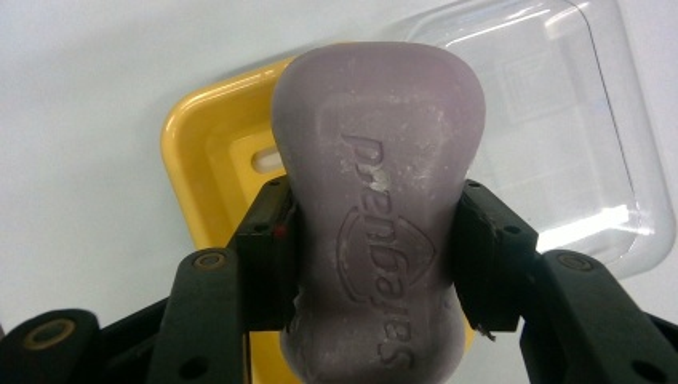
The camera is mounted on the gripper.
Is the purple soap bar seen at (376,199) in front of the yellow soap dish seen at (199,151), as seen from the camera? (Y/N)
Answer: Y.
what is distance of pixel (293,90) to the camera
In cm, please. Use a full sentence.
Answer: The estimated depth of pixel (293,90) from the camera is 7.2 cm.
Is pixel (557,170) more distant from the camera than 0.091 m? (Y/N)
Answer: Y.
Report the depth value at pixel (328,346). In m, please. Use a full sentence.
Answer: The distance from the camera to pixel (328,346) is 0.075 m.
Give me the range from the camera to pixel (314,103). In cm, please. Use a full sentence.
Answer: The estimated depth of pixel (314,103) from the camera is 6.9 cm.
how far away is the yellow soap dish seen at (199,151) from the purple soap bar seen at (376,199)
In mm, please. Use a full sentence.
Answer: The 3D distance between the purple soap bar seen at (376,199) and the yellow soap dish seen at (199,151) comes to 92 mm.
